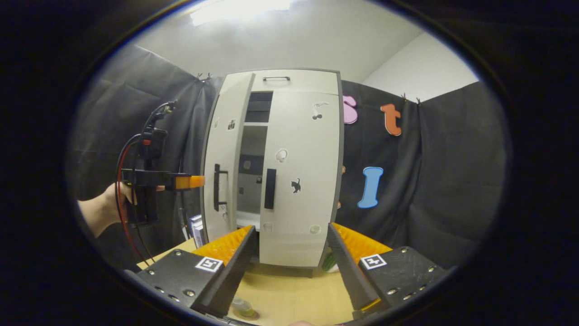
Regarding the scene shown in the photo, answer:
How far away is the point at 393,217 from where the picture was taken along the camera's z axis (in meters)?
0.842

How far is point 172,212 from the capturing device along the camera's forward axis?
663mm

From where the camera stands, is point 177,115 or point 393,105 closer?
point 177,115

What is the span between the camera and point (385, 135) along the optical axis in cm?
82.4

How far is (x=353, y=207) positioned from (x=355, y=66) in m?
2.140

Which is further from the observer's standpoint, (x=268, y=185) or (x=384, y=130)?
(x=384, y=130)

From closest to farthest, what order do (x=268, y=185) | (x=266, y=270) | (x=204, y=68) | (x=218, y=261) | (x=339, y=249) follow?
(x=218, y=261) < (x=339, y=249) < (x=268, y=185) < (x=266, y=270) < (x=204, y=68)

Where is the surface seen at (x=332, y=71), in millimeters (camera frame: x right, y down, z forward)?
(193, -490, 509)

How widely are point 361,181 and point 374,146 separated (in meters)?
0.272

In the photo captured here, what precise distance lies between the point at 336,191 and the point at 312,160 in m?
0.150

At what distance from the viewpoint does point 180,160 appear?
28.64 inches

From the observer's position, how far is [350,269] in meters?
0.065

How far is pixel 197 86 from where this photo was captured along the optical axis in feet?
2.505

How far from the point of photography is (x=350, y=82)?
32.98 inches

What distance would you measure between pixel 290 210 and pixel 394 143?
0.882 m

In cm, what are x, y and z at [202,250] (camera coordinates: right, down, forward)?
(-7.0, 7.6, 8.2)

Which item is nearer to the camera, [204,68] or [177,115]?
[177,115]

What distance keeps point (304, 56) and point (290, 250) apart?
2.272 metres

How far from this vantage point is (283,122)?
495 mm

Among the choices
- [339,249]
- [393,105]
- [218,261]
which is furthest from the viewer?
[393,105]

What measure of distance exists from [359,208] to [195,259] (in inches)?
39.19

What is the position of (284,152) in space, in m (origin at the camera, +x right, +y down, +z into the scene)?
(-0.018, -0.052, 0.489)

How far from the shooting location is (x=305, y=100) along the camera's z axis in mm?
496
